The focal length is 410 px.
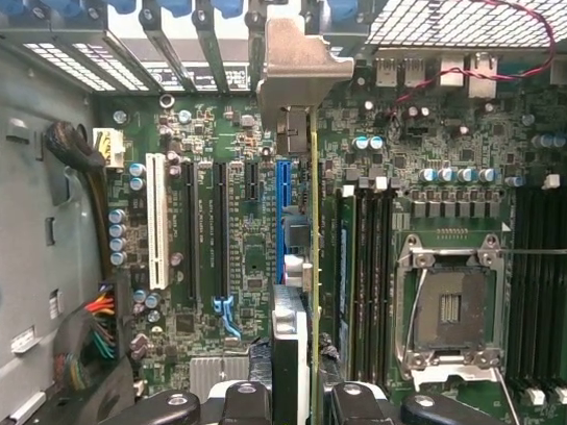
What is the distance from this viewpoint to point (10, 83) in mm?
176

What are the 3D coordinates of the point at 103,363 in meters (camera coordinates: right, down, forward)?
(-0.108, 0.090, 0.237)

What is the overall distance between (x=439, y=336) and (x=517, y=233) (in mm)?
89

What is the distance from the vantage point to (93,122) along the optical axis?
262mm

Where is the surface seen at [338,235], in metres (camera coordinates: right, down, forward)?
(0.036, 0.016, 0.275)

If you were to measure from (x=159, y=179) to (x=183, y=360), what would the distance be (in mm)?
124

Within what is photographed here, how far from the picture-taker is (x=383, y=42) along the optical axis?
0.758ft

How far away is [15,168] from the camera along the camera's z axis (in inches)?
7.00

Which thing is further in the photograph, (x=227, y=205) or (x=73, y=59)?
(x=227, y=205)

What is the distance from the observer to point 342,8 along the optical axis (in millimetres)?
154

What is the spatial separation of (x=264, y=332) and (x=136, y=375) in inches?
3.57

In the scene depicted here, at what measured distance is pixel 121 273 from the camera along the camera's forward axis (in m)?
0.266

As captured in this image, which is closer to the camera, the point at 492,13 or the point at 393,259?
the point at 492,13

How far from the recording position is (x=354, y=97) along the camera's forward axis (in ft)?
0.893

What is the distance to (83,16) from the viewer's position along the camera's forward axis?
156 millimetres

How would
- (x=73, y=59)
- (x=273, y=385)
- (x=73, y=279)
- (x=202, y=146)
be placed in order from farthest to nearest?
1. (x=202, y=146)
2. (x=73, y=279)
3. (x=73, y=59)
4. (x=273, y=385)

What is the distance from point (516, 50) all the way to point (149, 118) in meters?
0.225

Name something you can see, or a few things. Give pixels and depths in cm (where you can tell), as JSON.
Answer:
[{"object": "gpu", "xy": [300, 280]}, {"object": "open processor socket", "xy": [449, 309], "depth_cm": 28.4}, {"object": "motherboard", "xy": [201, 239], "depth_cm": 27.2}]
